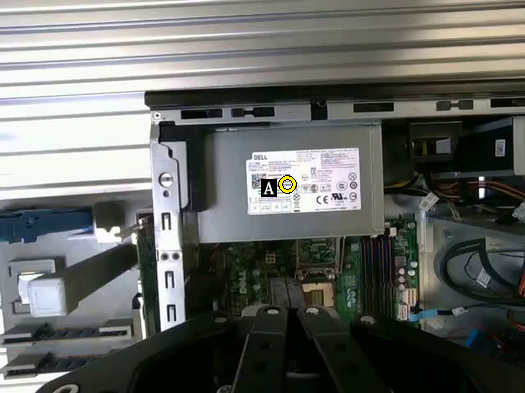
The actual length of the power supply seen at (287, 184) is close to 4.8 inches.
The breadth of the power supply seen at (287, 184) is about 3.0 inches.
